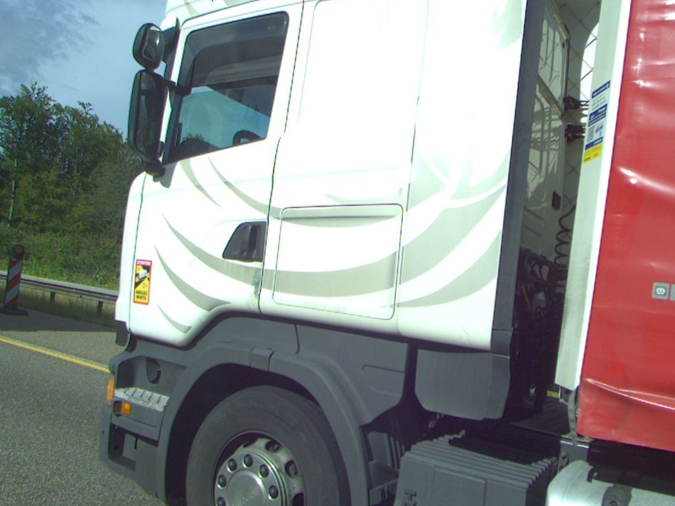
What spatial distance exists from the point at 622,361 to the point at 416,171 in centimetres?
109

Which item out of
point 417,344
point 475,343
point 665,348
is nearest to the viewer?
point 665,348

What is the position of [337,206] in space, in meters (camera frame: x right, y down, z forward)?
(0.00, -0.20, 2.74)

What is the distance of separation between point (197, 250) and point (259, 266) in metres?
0.45

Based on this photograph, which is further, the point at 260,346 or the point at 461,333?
the point at 260,346

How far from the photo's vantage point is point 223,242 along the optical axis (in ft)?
10.2

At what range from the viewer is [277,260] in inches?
112

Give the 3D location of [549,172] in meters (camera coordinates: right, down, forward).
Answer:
(0.78, -0.28, 2.19)

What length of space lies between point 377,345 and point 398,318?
164 mm

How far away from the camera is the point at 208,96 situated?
10.8ft

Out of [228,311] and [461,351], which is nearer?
[461,351]

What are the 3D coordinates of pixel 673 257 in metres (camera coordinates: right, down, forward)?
(1.27, 0.02, 2.22)

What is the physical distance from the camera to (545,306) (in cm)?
213

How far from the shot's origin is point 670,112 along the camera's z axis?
6.45 ft

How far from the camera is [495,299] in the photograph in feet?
7.43

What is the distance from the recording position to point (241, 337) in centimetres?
300

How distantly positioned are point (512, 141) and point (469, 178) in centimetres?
21

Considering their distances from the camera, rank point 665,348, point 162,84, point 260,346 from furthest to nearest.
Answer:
point 162,84 > point 260,346 > point 665,348

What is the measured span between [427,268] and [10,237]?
37899 mm

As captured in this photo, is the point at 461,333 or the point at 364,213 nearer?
the point at 461,333

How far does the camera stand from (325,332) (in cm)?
271

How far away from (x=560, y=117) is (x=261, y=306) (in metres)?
1.56

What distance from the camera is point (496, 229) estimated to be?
229cm
